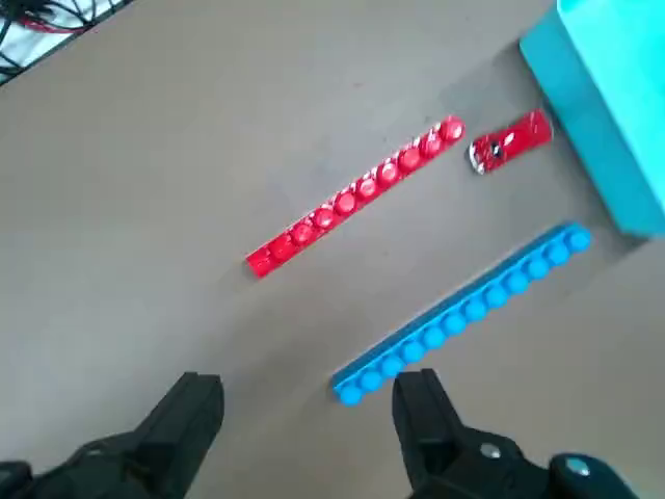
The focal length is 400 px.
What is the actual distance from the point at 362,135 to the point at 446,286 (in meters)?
0.225

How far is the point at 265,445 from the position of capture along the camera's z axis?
0.548 m

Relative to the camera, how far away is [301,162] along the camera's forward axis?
0.506 m

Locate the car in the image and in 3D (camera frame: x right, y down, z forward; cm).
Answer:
(511, 140), at (21.7, -13.9, 49.3)

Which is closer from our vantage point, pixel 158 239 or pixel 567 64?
pixel 567 64

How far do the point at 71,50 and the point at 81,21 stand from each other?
3.6 centimetres

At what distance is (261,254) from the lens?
480mm

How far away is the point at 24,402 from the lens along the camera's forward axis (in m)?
0.520

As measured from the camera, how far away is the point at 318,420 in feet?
1.800

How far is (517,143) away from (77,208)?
0.553m

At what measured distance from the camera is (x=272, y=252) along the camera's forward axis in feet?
1.576

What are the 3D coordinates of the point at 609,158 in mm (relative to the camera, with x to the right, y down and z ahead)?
(319, -111, 464)

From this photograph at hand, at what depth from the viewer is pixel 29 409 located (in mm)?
521

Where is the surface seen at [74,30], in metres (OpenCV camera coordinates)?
(-0.310, -0.265, 0.472)

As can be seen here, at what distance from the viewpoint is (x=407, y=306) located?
536 mm

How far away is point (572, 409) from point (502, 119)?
0.411 metres

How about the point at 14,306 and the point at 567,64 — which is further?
the point at 14,306
